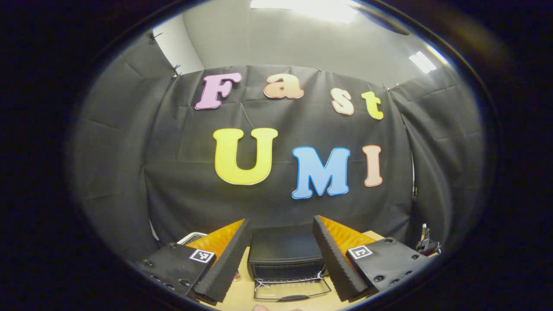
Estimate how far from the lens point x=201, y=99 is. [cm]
73.2cm

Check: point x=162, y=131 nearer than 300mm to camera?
No

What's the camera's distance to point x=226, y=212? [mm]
662mm

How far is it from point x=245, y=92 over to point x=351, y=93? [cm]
77.0cm

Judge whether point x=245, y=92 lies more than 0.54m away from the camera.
Yes

